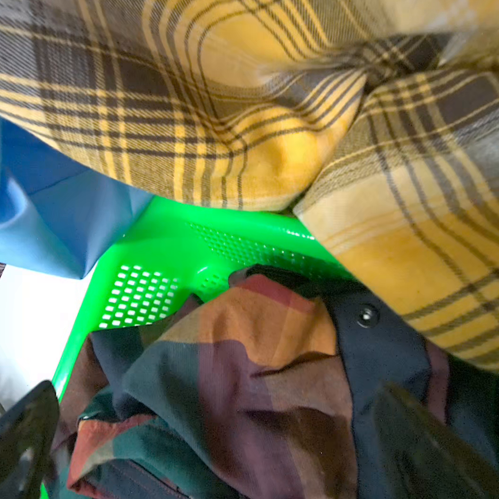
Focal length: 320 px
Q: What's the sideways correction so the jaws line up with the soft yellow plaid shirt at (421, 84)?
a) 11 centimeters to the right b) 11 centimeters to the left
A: a)
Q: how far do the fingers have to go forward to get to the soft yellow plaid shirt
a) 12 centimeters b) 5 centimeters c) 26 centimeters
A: a)
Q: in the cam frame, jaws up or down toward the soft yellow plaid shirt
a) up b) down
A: a)
